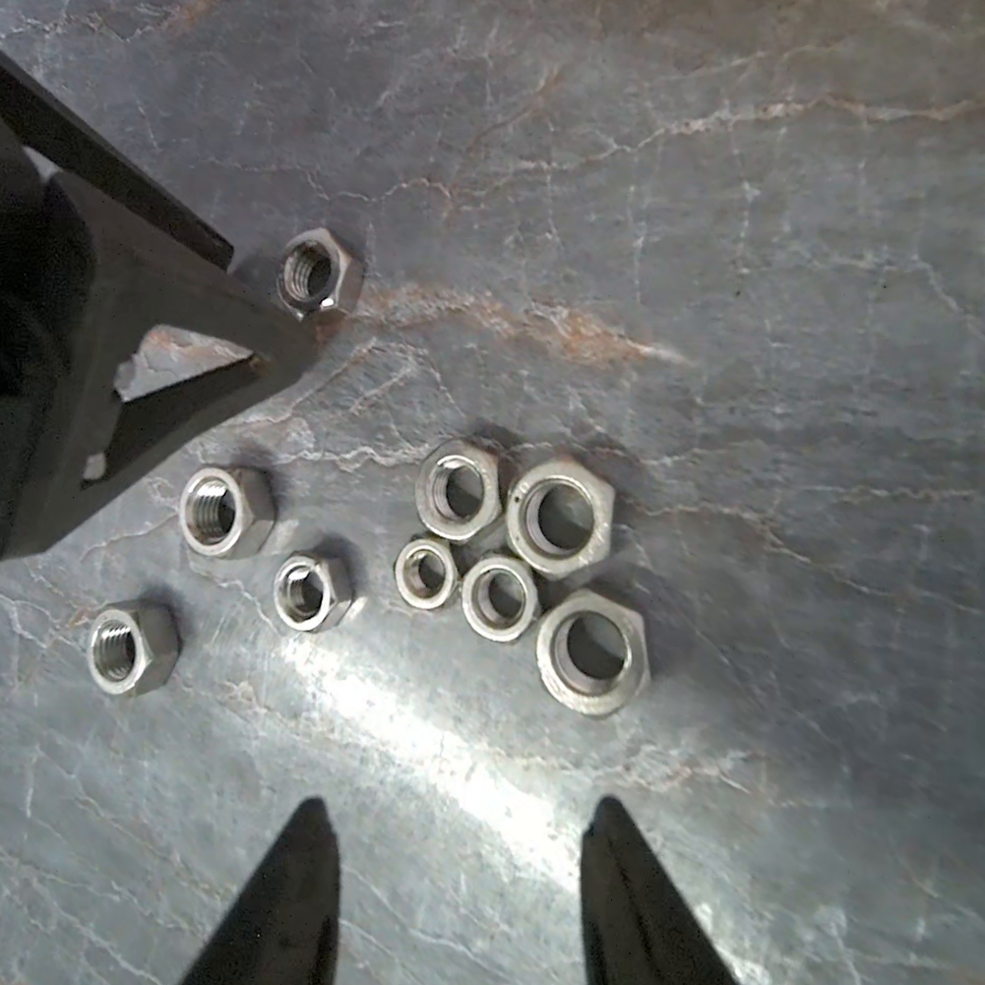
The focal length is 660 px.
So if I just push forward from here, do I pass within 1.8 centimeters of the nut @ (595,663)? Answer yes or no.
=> No.
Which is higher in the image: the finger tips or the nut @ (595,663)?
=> The nut @ (595,663).
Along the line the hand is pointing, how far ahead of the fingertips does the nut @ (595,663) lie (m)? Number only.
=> 0.052
